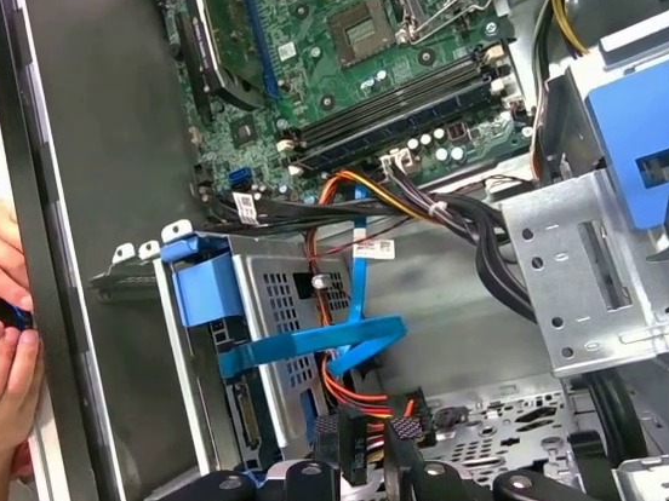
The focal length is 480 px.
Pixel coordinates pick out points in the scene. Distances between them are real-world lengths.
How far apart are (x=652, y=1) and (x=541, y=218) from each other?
22.0 centimetres

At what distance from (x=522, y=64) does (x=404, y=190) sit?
0.122 meters

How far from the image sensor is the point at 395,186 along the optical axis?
0.310m

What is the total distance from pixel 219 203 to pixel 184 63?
0.163 m

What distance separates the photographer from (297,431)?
0.223 m

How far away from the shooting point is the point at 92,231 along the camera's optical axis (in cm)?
25.4

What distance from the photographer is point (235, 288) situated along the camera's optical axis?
222 millimetres

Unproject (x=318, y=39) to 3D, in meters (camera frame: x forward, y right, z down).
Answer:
(0.355, -0.012, -0.156)

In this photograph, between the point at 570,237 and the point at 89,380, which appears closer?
the point at 570,237

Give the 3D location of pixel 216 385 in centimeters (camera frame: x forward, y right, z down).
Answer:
(21.7, -5.4, 6.1)

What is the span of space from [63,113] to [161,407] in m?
0.174

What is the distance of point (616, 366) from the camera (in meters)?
0.149

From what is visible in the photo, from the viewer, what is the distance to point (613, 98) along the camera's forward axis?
0.474 ft

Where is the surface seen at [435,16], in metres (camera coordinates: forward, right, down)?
(0.306, 0.064, -0.149)

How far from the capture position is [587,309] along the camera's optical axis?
6.01 inches

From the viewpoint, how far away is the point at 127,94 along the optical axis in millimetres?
332

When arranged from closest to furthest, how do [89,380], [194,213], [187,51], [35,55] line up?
[89,380] → [35,55] → [194,213] → [187,51]

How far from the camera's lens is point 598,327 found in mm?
151

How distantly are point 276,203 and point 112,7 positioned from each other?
205 mm

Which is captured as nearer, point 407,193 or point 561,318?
point 561,318

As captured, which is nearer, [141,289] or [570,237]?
[570,237]

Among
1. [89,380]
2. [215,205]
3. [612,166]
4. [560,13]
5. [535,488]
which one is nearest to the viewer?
[535,488]
